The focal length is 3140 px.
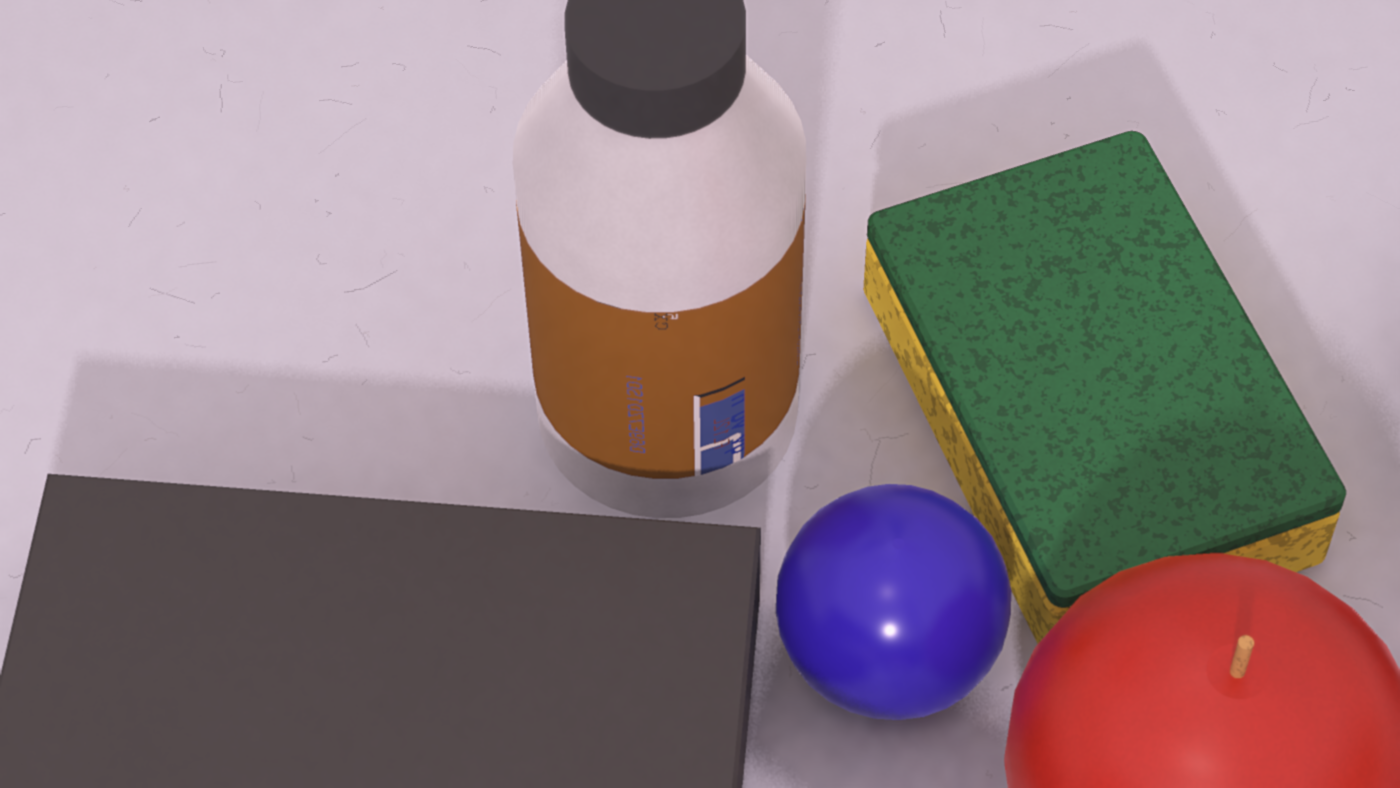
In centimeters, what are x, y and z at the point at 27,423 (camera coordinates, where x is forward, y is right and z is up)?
(61.8, -13.2, -0.6)

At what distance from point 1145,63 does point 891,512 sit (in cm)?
15.2

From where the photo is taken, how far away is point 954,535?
55.7 centimetres

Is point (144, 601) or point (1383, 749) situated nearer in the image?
point (1383, 749)

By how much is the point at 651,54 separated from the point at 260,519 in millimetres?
121

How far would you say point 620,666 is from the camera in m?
0.56

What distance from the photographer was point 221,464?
613mm

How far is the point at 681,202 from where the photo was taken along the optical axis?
20.81 inches

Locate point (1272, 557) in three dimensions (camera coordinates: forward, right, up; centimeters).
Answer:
(58.6, 10.7, -3.0)

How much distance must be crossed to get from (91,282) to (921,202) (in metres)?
0.17

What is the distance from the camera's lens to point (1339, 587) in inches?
23.48

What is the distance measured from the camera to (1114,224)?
61.0 cm

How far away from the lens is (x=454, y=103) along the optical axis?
0.66 metres

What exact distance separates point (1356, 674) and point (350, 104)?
253mm

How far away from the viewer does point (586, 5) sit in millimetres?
519

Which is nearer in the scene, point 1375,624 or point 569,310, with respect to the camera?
point 569,310

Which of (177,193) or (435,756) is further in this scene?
(177,193)

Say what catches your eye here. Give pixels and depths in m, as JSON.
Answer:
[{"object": "ball", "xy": [893, 602], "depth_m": 0.550}]
